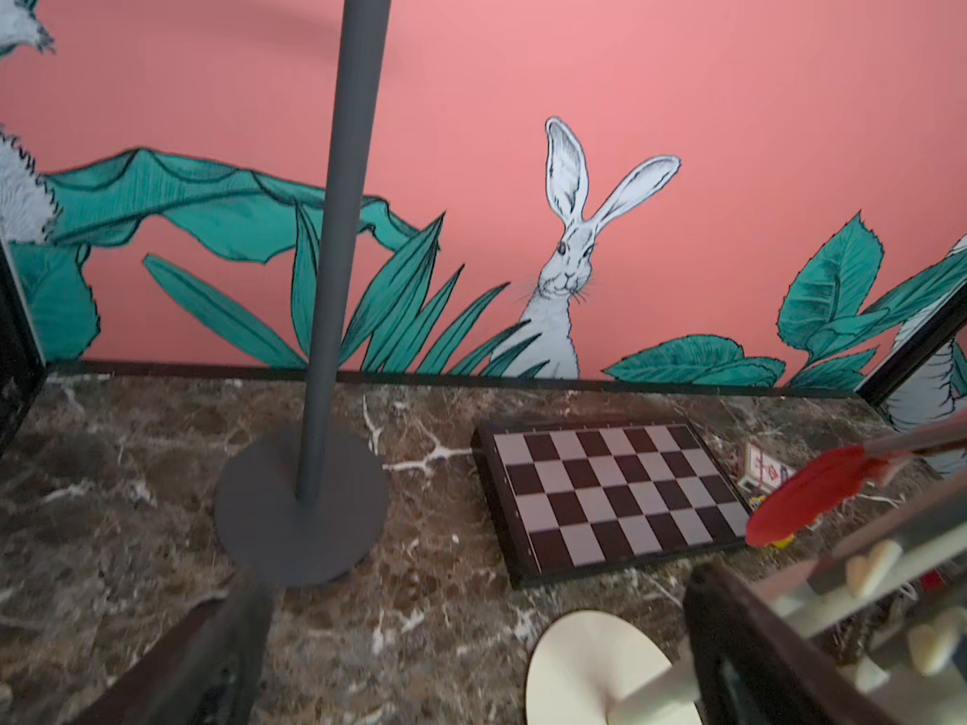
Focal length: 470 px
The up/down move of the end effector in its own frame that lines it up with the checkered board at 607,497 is 10 inches down.
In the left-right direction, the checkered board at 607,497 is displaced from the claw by 5 inches to the right.
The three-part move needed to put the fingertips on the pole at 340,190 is 3 inches to the left, 1 inch up and 7 inches forward.
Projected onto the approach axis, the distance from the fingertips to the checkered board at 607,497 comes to 11 inches.
